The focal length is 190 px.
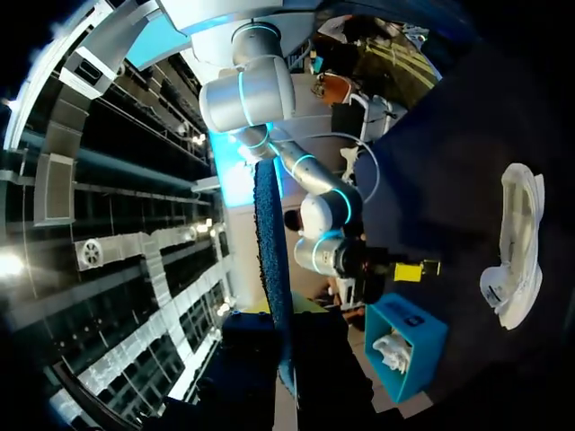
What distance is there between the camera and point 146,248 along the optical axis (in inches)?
125.49

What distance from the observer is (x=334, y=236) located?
454mm

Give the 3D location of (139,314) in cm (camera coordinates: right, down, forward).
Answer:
(-307.9, 199.6, 273.1)

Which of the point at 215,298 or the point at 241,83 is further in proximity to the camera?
the point at 215,298

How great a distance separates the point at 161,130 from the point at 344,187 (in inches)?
230.60

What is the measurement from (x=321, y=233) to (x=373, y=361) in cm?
66.4

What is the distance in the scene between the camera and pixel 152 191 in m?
4.071

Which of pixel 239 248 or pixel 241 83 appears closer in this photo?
pixel 241 83

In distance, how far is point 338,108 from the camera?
50.38 inches

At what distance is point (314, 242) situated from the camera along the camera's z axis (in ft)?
1.552

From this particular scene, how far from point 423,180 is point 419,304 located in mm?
422

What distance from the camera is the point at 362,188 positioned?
3.098 feet

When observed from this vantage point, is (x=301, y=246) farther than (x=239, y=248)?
No

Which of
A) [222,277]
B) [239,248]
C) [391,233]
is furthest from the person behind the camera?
[222,277]

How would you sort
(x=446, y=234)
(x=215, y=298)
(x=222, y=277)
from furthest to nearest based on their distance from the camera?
(x=222, y=277)
(x=215, y=298)
(x=446, y=234)

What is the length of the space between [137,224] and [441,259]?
490.6cm

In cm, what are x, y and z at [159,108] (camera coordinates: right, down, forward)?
(-340.5, -300.7, 360.3)

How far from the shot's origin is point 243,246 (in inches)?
93.67

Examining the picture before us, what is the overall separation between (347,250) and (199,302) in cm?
591.9

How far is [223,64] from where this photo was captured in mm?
2115

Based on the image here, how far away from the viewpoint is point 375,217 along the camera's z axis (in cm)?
83.2

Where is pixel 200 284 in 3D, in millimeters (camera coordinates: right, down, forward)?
(-2569, 1938, 5092)

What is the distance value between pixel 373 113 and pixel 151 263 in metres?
4.479
